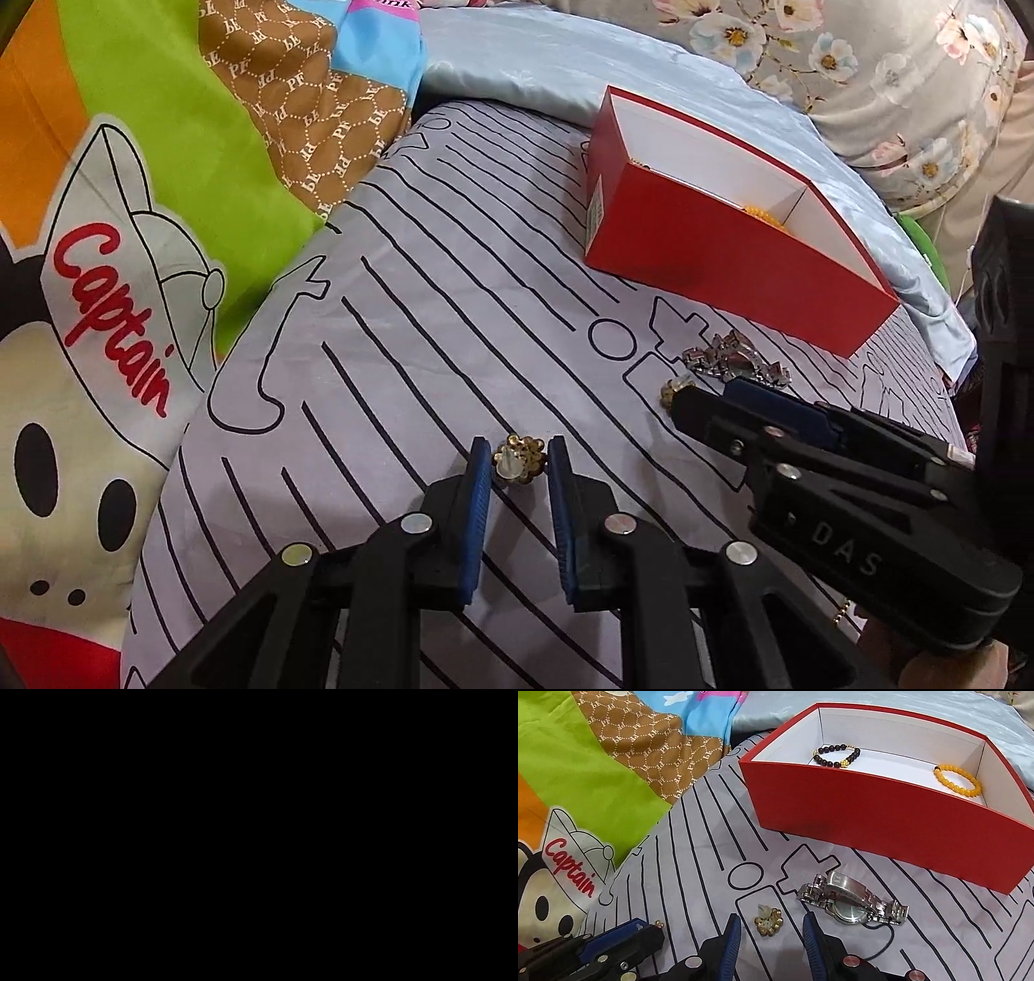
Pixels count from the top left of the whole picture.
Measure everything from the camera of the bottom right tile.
What's the actual width across the gold earring @ (768,924)? Report lengths in inches. Digits only. 0.7
Work out which of the striped bedsheet @ (707,847) and the red box @ (897,825) is closer to the camera. red box
